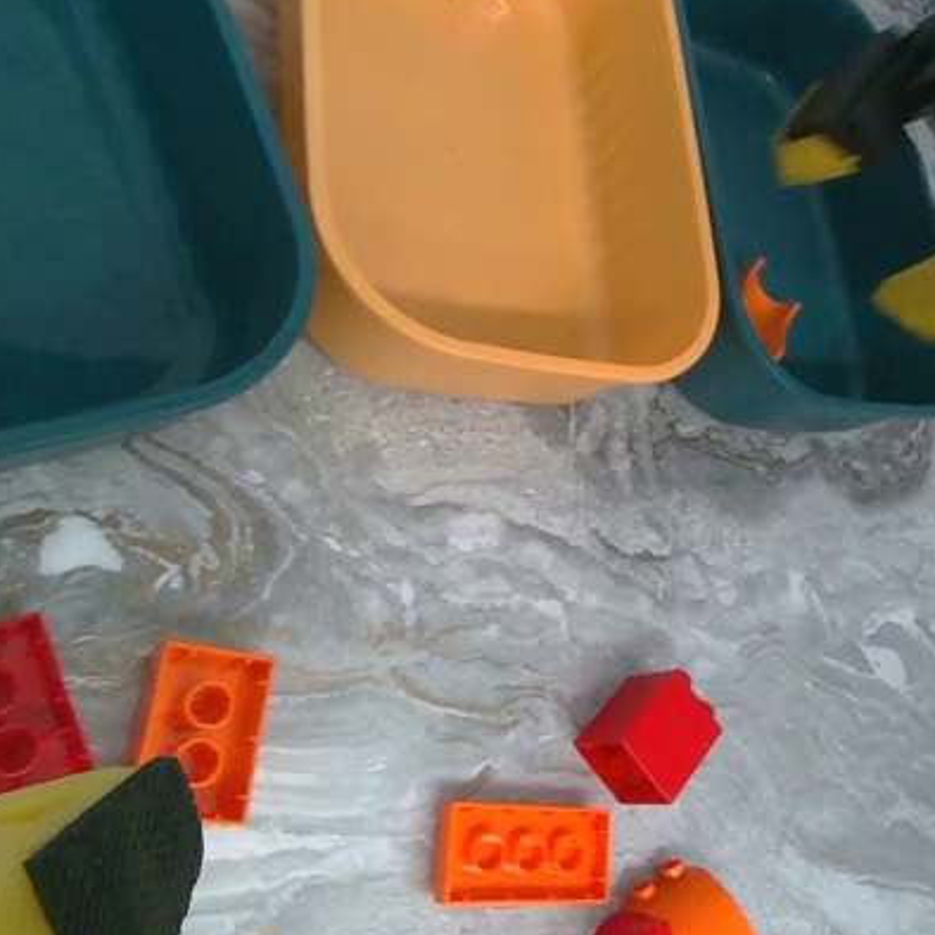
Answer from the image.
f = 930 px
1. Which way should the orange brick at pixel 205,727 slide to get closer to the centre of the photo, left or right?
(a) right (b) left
a
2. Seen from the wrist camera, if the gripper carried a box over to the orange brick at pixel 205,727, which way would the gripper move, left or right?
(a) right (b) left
b
